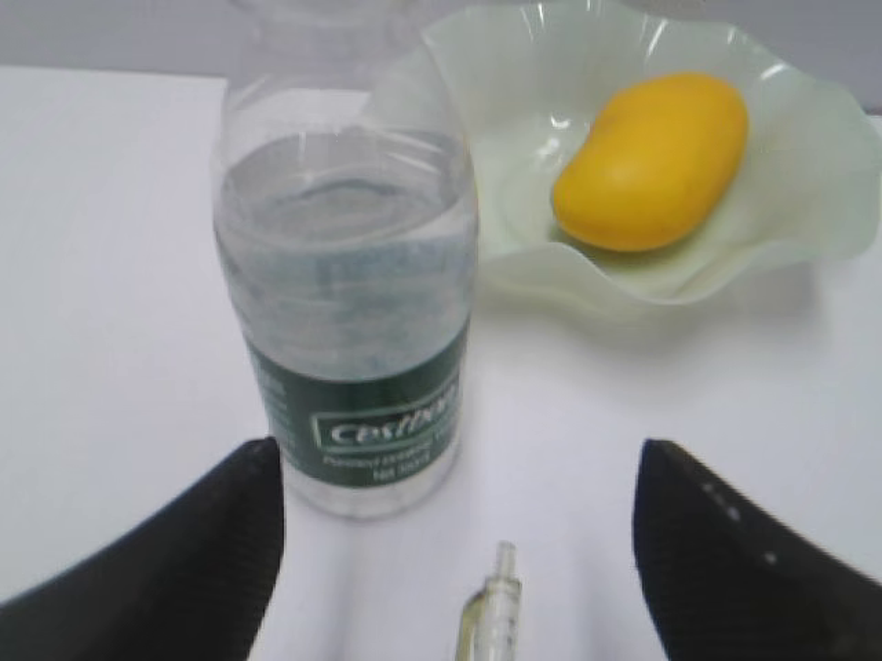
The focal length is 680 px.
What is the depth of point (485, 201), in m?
0.314
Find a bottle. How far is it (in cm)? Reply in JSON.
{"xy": [343, 303], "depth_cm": 13.7}
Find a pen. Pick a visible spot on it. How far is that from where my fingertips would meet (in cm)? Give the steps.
Where the fingertips would meet: pixel (454, 483), depth: about 12.0 cm
Pen: pixel (485, 621), depth: about 18.4 cm
Forward = object depth - fingertip depth = 18.4 - 12.0 = 6.4 cm
Right of the fingertips: about 1.0 cm
Down from the fingertips: about 5.4 cm
Straight-line distance = sqrt(forward^2 + right^2 + down^2) = sqrt(6.4^2 + 1.0^2 + 5.4^2) = 8.4 cm
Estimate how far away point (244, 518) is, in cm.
10.0
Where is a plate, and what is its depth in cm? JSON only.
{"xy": [815, 192], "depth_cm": 27.6}
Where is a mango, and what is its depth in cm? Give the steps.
Position in the image: (649, 163)
Opposite edges: (595, 124), (719, 204)
Span in the image = sqrt((719 - 595)^2 + (204 - 124)^2) = 148 px
True span: about 6.2 cm
Distance = focal length * true span / span in the image = 680 * 6.2 / 148 = 28.5 cm
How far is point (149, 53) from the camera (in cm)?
38.5
